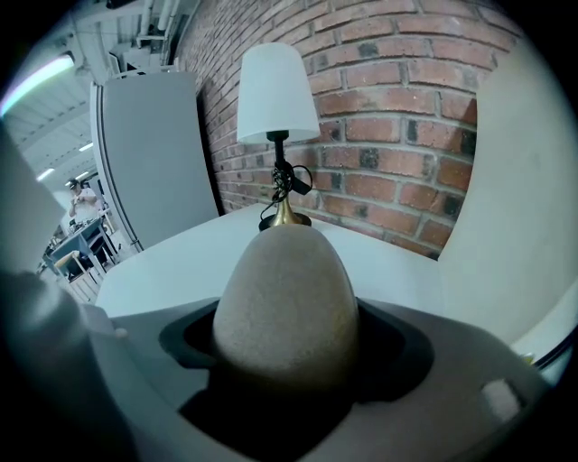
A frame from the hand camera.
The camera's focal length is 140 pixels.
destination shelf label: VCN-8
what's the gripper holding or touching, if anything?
unclear, maybe the smooth rounded thing up front
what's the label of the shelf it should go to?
VCN-8
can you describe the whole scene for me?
a wrist or gripper camera looks across a white tabletop, where a lamp with a white shade stands in front of a red brick wall. a smooth, rounded greyish shape fills the foreground. off to the left there's a grey panel, bright ceiling lights and a person in the background.
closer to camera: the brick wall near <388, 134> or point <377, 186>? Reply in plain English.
Of the brick wall near <388, 134> and point <377, 186>, nearest the camera position is the brick wall near <388, 134>.
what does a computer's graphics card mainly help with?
rendering images and video
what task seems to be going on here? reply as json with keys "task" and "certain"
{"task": "unclear, the gripper is over or near a white tabletop", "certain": false}
